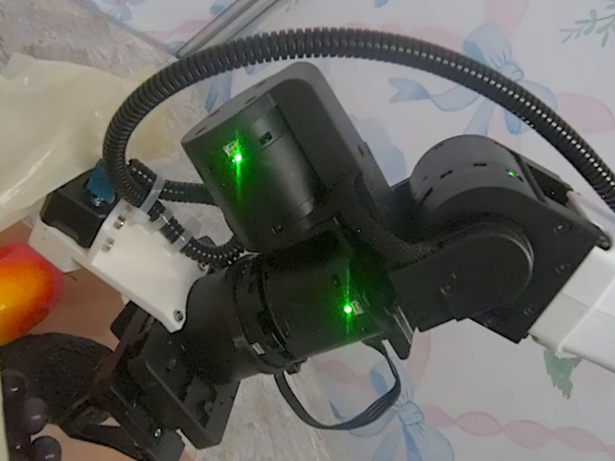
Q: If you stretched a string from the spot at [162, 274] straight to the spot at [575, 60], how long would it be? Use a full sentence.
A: The distance from the spot at [162, 274] to the spot at [575, 60] is 62.3 cm.
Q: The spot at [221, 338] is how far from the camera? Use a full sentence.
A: The range from the camera to the spot at [221, 338] is 32.0 cm.
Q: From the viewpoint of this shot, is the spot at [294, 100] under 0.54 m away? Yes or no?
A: yes
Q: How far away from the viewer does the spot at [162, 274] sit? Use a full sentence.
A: The spot at [162, 274] sits 32.3 cm from the camera.
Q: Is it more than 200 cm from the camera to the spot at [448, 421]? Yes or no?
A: no
